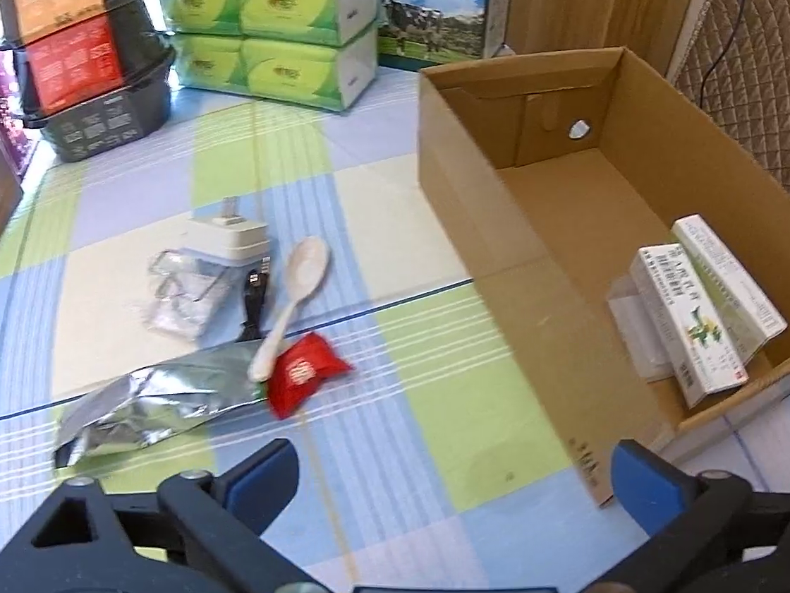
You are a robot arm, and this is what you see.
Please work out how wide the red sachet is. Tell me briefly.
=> The red sachet is roughly 1.4 in across.
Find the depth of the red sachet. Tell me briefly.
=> From the lens, the red sachet is about 14.4 in away.
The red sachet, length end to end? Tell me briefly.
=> At its longest, the red sachet measures roughly 2.3 in.
